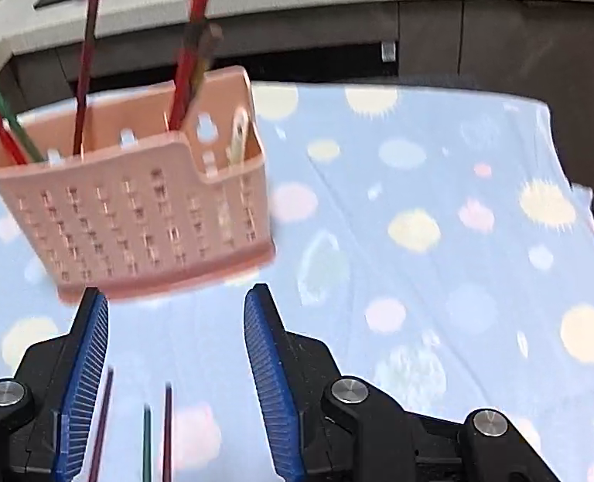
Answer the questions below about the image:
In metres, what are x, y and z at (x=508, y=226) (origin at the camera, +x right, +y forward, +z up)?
(0.193, 0.405, 0.008)

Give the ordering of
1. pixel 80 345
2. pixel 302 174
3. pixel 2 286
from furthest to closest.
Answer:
pixel 302 174
pixel 2 286
pixel 80 345

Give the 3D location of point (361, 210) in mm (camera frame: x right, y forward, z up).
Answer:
(58, 427, 26)

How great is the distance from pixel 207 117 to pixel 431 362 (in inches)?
9.53

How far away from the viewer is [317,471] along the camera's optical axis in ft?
0.24

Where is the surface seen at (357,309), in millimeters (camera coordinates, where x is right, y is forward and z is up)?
(47, 360, -51)

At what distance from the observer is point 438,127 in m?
0.49

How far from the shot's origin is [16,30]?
26.13 inches

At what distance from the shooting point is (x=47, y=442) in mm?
67

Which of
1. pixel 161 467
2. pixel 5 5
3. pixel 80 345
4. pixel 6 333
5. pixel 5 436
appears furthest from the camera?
pixel 5 5

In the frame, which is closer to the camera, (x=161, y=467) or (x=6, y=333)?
(x=161, y=467)

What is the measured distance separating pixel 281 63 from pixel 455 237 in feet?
1.66

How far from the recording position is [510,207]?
421 mm

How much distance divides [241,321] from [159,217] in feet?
0.33

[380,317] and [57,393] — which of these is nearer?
[57,393]

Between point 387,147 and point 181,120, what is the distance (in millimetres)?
266

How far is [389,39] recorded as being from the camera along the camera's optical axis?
76.3cm

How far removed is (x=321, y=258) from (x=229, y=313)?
88mm

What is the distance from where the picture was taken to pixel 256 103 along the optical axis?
52.2cm

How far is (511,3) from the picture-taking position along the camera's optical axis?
713 millimetres

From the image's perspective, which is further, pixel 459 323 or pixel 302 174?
pixel 302 174

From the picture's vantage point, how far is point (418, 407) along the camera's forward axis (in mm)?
306

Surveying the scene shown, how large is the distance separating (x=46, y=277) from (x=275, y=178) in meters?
0.23
